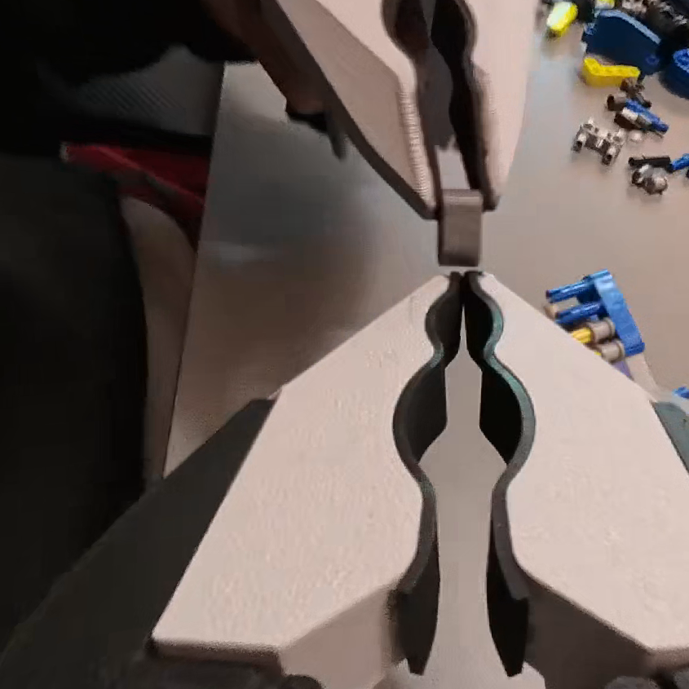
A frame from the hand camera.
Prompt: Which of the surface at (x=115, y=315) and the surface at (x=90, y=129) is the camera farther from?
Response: the surface at (x=90, y=129)

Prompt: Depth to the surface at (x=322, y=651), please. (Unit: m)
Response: ~0.068 m

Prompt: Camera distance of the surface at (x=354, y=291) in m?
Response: ~0.243 m

